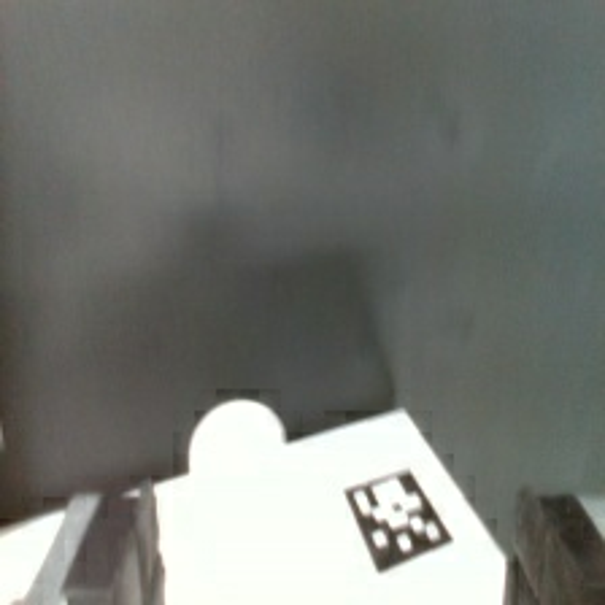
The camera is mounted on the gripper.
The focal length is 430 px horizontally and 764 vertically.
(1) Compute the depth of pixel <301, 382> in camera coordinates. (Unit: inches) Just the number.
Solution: 4.8
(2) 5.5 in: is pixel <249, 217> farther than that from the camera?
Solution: no
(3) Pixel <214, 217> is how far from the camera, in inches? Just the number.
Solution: 4.2
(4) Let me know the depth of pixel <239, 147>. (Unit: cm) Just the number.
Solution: 10.5
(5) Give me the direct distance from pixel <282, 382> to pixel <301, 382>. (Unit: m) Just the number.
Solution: 0.006
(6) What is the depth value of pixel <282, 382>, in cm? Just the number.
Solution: 12.0
